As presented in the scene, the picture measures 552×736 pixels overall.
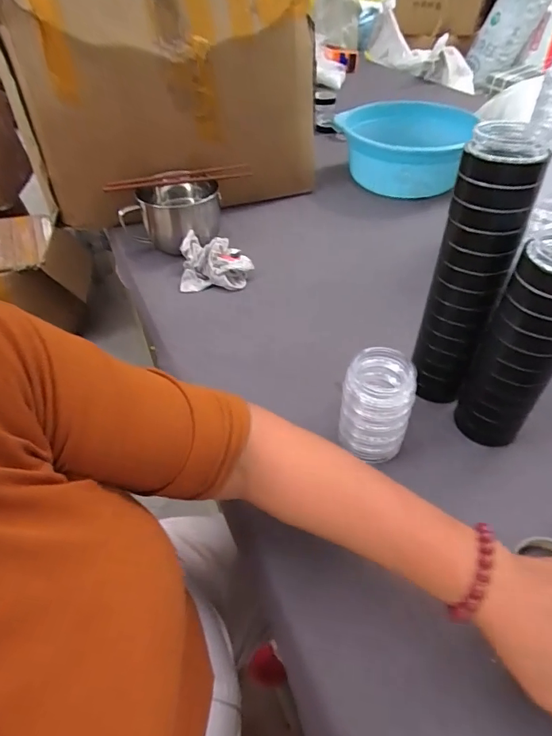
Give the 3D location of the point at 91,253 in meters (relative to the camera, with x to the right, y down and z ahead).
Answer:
(-0.724, -0.449, 1.754)

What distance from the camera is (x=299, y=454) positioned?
357 millimetres

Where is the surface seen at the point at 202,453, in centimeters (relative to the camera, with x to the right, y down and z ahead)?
(-5.7, 6.6, 34.4)

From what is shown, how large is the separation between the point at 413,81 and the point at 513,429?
1.515 m

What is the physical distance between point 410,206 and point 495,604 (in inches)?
30.01

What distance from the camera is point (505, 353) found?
1.376 feet

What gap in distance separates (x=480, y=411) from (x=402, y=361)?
10.8cm

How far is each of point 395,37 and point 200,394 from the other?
1.938m

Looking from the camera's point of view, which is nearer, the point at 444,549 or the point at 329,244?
the point at 444,549

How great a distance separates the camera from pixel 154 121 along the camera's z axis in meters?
0.729

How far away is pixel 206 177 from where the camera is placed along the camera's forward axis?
766 mm

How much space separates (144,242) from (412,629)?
70.3 centimetres

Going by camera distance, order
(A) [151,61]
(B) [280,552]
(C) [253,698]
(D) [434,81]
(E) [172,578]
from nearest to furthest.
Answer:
(E) [172,578] → (B) [280,552] → (A) [151,61] → (C) [253,698] → (D) [434,81]

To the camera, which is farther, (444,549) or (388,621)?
(388,621)

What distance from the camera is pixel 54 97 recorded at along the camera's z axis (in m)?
0.689

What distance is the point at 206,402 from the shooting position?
0.354 m

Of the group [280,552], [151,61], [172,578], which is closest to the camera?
[172,578]

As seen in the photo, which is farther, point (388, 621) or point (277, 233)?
point (277, 233)

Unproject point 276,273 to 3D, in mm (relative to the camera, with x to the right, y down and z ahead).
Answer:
(1, -187, 884)

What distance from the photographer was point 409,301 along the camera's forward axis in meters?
0.828

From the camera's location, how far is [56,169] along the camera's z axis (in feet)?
2.553

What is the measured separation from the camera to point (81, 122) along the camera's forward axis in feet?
2.343

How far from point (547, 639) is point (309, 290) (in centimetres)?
69.8
